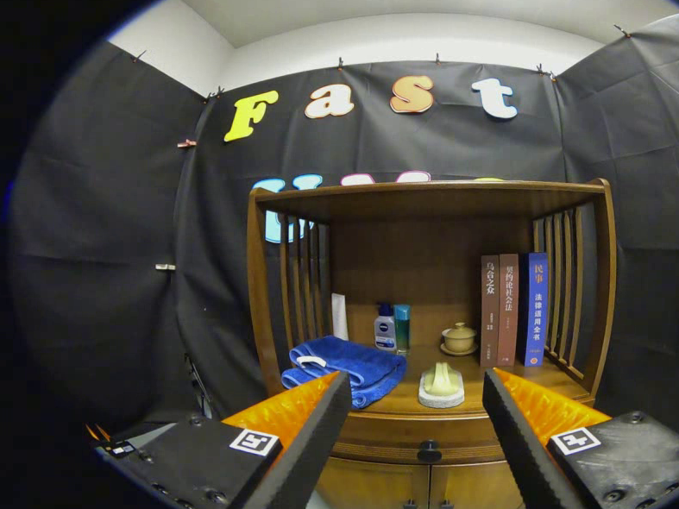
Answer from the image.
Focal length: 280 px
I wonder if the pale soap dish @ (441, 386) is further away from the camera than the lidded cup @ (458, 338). no
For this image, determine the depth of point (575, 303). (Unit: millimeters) 362 mm
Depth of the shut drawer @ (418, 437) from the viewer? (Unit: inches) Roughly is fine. 14 in
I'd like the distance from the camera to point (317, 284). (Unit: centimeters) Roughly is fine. 67 cm
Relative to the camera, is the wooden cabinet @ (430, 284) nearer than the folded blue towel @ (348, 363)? no
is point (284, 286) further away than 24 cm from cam yes
